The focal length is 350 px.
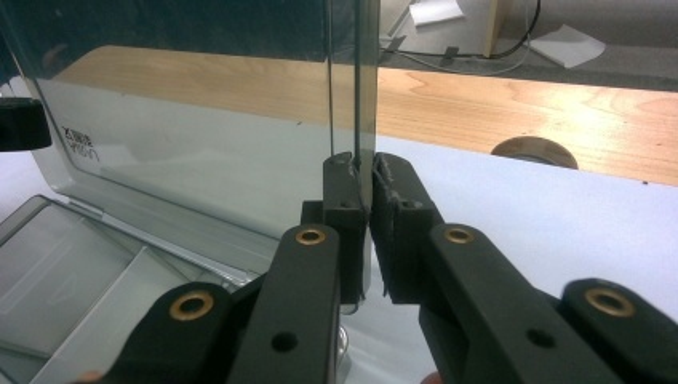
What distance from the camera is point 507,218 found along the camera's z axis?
0.572 feet

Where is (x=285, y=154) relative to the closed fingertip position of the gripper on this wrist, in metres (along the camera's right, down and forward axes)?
(-0.028, -0.020, 0.014)

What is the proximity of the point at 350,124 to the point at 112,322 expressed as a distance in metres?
0.133

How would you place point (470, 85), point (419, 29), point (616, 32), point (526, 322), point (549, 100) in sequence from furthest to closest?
point (419, 29) > point (616, 32) > point (470, 85) > point (549, 100) > point (526, 322)

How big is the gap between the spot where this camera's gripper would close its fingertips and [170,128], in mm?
106

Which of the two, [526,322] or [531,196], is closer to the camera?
[526,322]

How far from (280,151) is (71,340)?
0.363ft

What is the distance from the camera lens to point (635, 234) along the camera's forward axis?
156 millimetres

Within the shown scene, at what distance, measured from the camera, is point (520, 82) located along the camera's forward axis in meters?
0.264

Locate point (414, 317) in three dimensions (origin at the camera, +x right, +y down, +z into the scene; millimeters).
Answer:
(34, 56, 155)

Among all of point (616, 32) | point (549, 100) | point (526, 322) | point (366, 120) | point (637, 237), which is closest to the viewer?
point (526, 322)

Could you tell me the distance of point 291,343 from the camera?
0.168ft

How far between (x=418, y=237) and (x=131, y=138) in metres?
0.158

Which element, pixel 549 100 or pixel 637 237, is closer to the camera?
pixel 637 237

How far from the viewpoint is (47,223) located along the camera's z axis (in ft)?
0.621

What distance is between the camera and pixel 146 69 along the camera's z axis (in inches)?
5.73

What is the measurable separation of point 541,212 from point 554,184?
0.019m

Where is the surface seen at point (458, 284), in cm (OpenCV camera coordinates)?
(2.1, 1.6, 6.2)

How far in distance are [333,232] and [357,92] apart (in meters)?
0.042

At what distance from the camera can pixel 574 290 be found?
0.062 metres

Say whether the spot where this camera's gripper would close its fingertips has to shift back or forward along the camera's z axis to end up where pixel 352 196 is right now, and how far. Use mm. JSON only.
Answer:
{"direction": "back", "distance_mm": 27}

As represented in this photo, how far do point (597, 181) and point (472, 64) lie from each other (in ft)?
4.585

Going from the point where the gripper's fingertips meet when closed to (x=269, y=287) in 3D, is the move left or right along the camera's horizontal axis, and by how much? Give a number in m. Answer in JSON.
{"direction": "left", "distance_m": 0.021}

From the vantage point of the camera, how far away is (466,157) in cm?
20.4

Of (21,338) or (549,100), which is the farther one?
(549,100)

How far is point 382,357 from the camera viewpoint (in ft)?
0.485

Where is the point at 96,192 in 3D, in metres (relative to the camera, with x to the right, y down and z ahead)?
(-0.136, 0.001, 0.195)
